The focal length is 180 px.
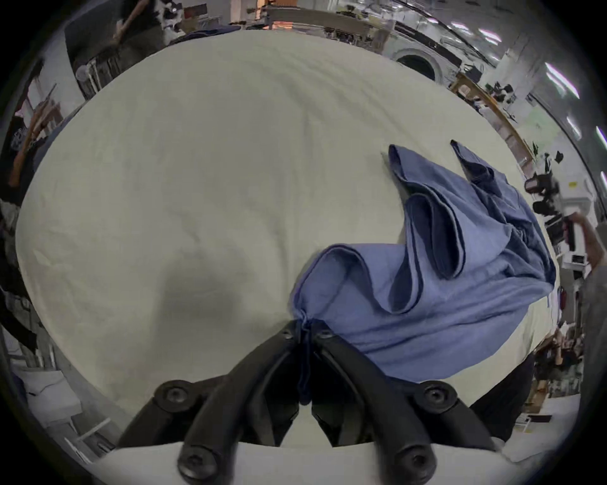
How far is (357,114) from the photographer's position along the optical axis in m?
0.174

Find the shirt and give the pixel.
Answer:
[427,295]

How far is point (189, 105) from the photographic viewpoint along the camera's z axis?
0.478ft

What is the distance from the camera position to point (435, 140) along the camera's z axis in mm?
203

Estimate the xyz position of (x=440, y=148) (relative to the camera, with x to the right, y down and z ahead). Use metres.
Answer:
(0.209, -0.144, 0.199)

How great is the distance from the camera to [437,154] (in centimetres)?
19.2

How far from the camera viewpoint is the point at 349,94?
18.9 cm

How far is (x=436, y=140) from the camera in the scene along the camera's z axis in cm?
20.4

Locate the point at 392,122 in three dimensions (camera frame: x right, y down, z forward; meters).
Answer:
(0.119, -0.162, 0.186)

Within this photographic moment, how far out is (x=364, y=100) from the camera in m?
0.191

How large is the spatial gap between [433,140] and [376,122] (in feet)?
0.378

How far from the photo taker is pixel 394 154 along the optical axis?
0.553 ft
